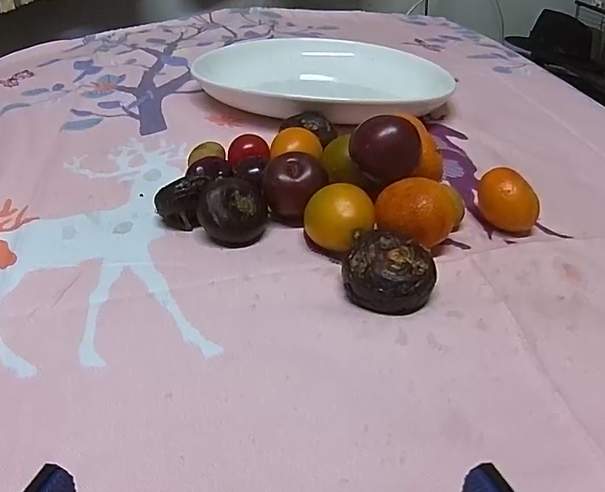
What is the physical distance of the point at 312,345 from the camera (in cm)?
20.0

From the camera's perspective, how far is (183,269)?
239 millimetres

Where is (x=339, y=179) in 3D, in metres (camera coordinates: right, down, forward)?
(0.023, -0.042, 0.296)

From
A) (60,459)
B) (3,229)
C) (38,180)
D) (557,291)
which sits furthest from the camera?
(38,180)

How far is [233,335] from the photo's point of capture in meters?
0.203

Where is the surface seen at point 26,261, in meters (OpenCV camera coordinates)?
(-0.159, 0.003, 0.243)

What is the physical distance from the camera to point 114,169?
0.330 meters

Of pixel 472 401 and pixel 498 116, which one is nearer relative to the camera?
pixel 472 401

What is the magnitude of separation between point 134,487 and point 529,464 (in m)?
0.148

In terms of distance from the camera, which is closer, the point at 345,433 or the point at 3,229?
the point at 345,433

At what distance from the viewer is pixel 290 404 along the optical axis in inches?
6.89

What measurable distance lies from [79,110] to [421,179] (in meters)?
0.356

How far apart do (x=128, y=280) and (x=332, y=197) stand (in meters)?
0.112

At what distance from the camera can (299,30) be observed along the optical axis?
0.716 metres

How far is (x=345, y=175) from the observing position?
29.2cm

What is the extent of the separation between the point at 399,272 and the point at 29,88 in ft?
1.767

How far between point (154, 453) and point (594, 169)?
1.386 feet

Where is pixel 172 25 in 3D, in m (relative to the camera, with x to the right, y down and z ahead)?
(-0.212, -0.388, 0.734)

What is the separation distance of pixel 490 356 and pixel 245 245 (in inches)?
5.49

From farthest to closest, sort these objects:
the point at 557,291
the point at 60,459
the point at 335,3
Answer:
the point at 335,3 > the point at 557,291 > the point at 60,459

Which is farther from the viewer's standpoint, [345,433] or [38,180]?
[38,180]

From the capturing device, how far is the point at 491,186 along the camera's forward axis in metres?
0.276

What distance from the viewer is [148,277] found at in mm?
233
